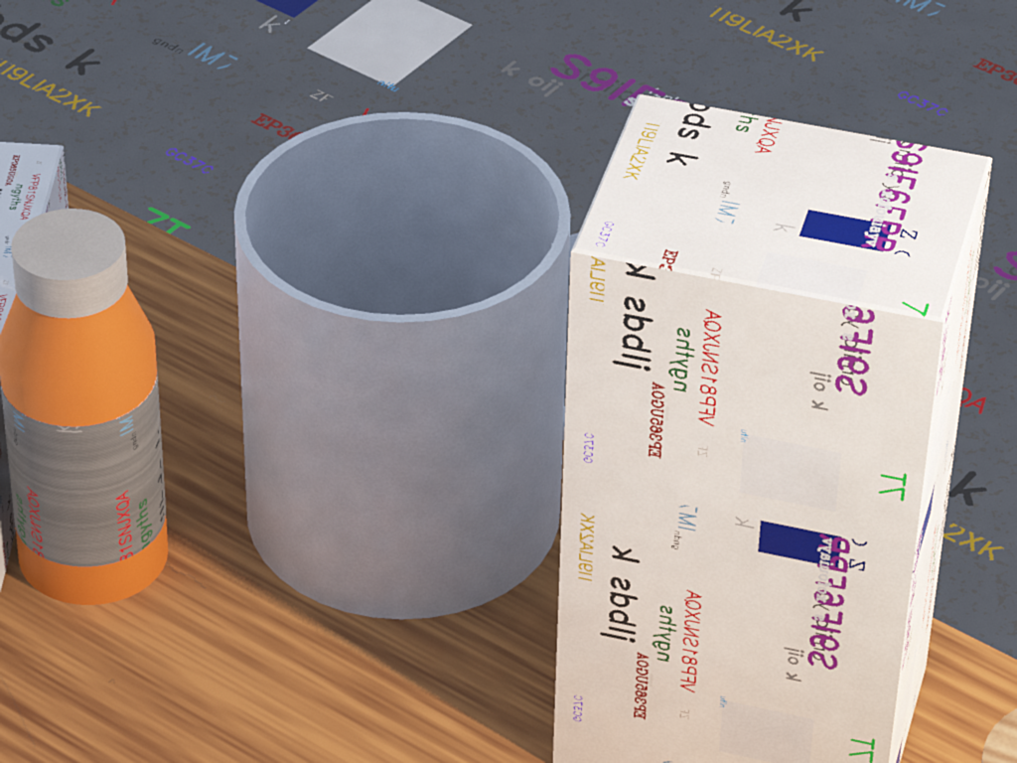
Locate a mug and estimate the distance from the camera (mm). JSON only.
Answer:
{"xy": [402, 406], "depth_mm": 966}

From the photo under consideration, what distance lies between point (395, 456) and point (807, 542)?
0.132 m

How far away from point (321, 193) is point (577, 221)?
3.964 feet

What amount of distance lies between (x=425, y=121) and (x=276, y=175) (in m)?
0.045

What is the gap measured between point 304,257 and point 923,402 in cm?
23.5

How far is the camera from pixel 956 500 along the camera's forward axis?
80.35 inches

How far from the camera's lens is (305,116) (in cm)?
229.9

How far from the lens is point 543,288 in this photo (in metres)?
0.966

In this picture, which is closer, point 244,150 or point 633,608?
point 633,608

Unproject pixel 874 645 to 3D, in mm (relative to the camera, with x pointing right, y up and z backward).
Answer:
(92, -66, -915)

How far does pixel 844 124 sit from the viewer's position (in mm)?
2302

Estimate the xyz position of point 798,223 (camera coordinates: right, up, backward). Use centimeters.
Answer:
(6.9, 3.8, -86.8)

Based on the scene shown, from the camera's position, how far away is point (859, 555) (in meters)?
0.897

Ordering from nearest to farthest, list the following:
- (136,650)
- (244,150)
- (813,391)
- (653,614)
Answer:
(813,391) → (653,614) → (136,650) → (244,150)

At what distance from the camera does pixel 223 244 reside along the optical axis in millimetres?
2201

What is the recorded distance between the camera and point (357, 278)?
3.435 ft

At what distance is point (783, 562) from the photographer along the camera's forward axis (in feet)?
2.970

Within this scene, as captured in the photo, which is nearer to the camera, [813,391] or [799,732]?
[813,391]
